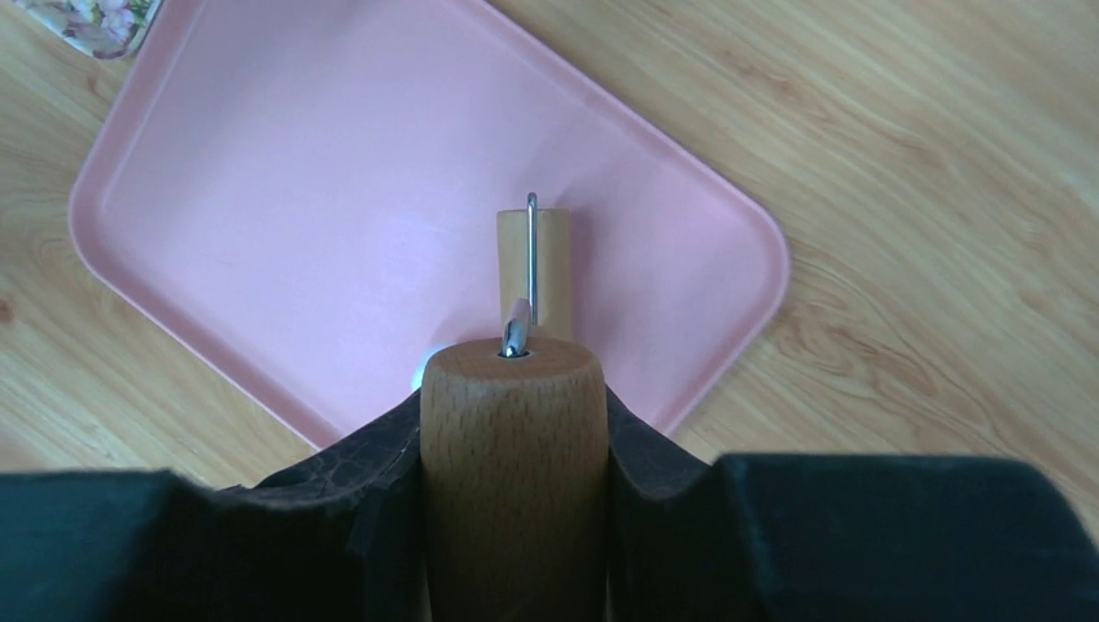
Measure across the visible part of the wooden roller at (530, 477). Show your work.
Actual span ≈ 2.9 cm
Endpoints: (424, 479), (606, 477)
Span in pixels = sqrt((606 - 424)^2 + (479 - 477)^2) = 182 px
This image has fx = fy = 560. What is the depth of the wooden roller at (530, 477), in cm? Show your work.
Depth = focal length * actual span / span in pixels = 560 * 2.9 / 182 = 8.9 cm
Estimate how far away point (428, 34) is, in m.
0.251
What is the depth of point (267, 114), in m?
0.268
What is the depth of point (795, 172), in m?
0.240
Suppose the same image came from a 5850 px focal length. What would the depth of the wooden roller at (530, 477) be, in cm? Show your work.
Depth = focal length * actual span / span in pixels = 5850 * 2.9 / 182 = 93.2 cm
